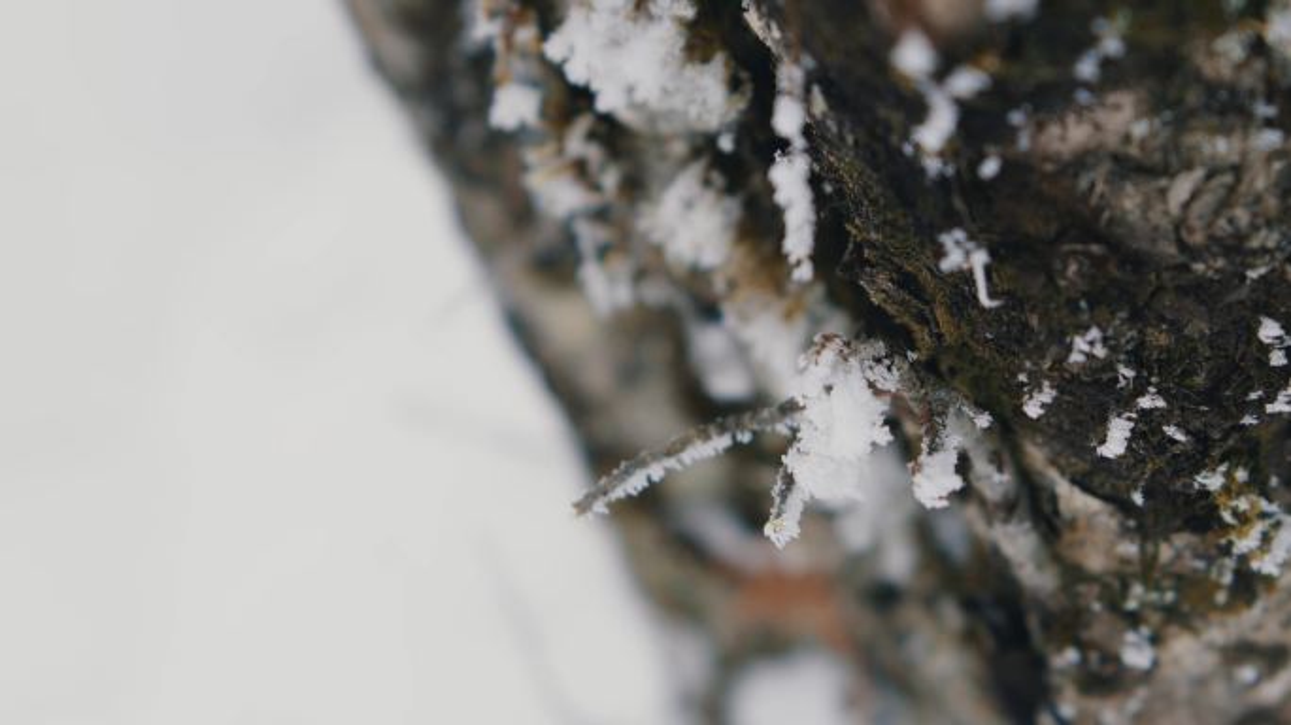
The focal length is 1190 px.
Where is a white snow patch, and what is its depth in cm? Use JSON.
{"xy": [833, 427], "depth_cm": 16.9}
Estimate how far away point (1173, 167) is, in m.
0.135
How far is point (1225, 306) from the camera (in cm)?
14.7
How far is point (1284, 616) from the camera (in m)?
0.196
